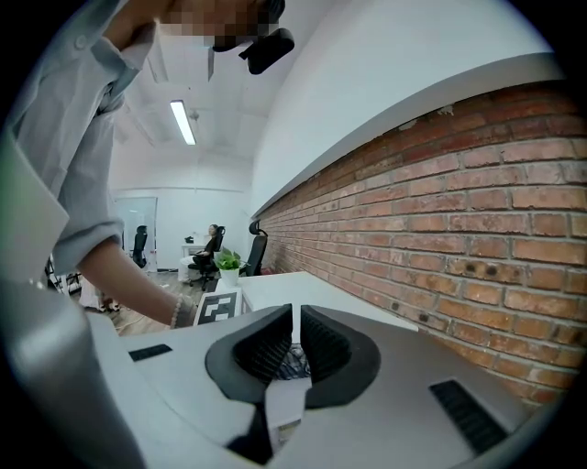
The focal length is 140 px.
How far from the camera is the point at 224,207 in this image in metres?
3.643

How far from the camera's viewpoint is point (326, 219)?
0.848 meters

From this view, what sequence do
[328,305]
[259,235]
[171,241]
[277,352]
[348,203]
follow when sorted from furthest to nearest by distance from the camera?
[171,241], [259,235], [348,203], [328,305], [277,352]

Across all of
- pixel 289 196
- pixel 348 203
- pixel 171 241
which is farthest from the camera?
pixel 171 241

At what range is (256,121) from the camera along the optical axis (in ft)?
7.401

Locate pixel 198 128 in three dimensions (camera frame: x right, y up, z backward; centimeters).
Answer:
(-209.9, 235.7, -223.4)

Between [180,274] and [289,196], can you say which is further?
[180,274]

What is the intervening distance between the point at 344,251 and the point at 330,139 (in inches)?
22.13

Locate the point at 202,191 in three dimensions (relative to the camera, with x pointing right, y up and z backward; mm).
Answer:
(-2559, 1217, -3365)

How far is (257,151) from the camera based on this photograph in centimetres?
295.1

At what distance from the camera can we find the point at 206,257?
2.740m

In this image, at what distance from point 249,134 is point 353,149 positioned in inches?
122.68

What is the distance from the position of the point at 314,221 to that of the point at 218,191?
141.15 inches

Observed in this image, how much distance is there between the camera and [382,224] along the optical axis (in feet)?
1.627

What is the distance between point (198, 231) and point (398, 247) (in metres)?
4.306

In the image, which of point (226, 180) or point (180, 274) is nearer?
point (180, 274)

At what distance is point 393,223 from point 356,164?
0.353 m

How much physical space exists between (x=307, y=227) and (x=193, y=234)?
12.176 feet

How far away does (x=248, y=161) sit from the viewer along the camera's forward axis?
3715 millimetres

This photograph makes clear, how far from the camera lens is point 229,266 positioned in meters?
0.727

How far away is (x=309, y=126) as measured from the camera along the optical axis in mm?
750

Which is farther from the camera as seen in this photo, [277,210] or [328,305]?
[277,210]

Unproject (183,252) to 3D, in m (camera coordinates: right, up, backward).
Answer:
(-2.954, -0.460, -3.136)
